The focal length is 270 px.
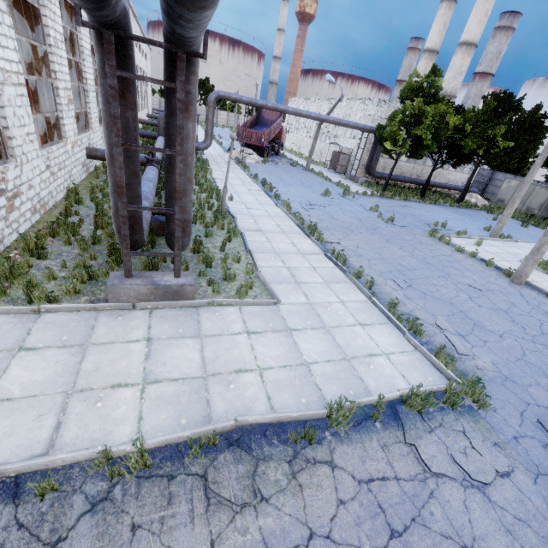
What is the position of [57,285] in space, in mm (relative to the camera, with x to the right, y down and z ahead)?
(-4516, 241, 5723)

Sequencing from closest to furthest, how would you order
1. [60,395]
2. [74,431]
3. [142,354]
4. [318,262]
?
[74,431] → [60,395] → [142,354] → [318,262]

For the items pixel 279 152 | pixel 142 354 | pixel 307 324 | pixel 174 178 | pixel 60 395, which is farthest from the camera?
pixel 279 152

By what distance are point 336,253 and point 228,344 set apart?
603 centimetres

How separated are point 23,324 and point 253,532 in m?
5.23

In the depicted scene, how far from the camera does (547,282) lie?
1275cm

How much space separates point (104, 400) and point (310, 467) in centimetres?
322

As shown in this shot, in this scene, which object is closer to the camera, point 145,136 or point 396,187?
point 145,136

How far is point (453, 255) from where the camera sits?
13.6 meters

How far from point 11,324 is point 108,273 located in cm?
195

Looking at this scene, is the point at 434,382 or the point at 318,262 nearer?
the point at 434,382

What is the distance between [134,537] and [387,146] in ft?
87.3

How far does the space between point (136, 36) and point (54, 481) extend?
592 cm

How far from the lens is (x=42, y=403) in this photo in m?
3.93

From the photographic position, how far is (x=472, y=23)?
37.7 metres

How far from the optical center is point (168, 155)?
5336mm

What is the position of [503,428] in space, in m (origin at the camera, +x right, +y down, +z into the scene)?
(4.25, 2.87, 5.08)

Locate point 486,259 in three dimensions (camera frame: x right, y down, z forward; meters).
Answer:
(10.49, -0.70, 13.51)

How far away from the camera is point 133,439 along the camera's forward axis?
3770 millimetres

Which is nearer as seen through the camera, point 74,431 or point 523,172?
point 74,431

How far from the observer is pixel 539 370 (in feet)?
22.4

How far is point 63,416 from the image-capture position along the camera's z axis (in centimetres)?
386

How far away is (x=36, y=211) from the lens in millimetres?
8688
